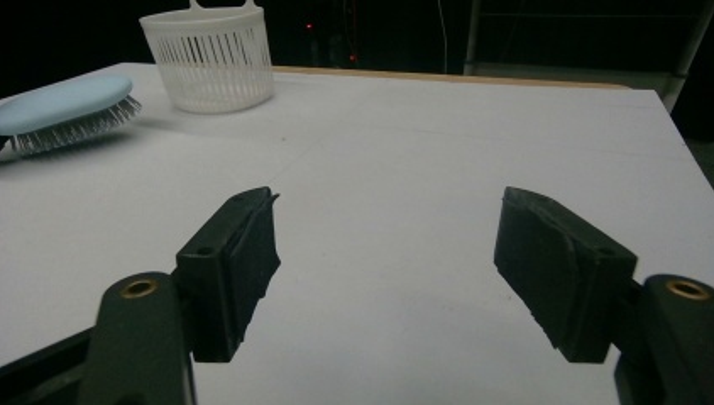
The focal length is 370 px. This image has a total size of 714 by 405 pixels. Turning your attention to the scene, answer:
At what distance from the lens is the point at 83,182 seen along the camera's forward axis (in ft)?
0.97

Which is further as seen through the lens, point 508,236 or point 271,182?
point 271,182

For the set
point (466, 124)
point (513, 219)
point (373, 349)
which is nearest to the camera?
point (513, 219)

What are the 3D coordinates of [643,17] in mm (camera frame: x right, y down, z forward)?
(1026, -660, 1309)

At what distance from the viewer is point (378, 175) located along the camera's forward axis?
0.900 feet

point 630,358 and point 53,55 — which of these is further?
point 53,55

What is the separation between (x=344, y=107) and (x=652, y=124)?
0.28 m

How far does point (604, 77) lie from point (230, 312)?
176.5 centimetres

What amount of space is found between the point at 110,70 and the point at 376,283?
2.150 feet

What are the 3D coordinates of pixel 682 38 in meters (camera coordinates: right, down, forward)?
(1.155, -0.582, 1.301)

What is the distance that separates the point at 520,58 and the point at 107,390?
5.737ft

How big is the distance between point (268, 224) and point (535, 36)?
1677 millimetres

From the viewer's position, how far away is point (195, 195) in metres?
0.27

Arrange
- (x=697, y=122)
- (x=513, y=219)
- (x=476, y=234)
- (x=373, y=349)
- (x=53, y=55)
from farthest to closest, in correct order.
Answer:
(x=697, y=122) > (x=53, y=55) > (x=476, y=234) > (x=373, y=349) > (x=513, y=219)

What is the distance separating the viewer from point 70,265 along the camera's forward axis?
21.2 centimetres

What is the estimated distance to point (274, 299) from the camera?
183 mm

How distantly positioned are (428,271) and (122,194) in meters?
0.23

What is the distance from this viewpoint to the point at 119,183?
0.29 meters

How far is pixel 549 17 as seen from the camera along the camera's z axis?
1403 mm

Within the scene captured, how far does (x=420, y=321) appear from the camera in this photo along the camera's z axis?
0.17 metres

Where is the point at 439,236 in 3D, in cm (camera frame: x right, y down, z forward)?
(4.8, 2.0, 21.5)

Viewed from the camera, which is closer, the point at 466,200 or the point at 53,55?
the point at 466,200

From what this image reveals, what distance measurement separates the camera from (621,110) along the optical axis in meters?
0.34
